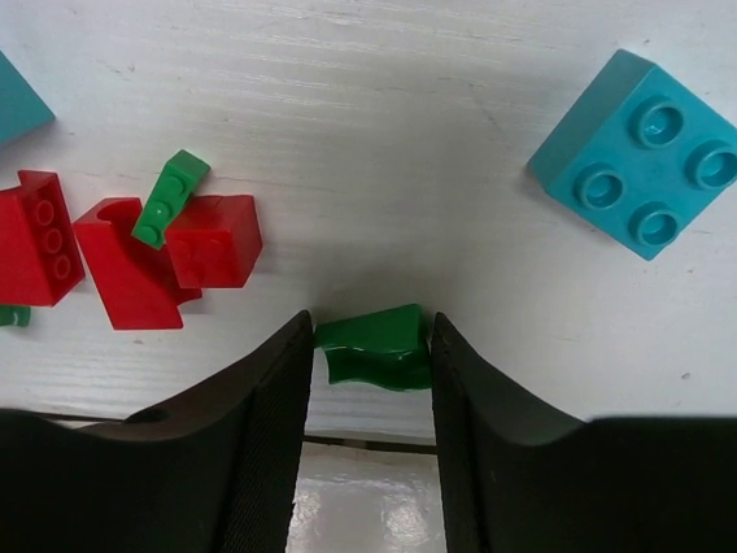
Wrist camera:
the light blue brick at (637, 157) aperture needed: 4 centimetres
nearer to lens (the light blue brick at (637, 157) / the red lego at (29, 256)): the light blue brick
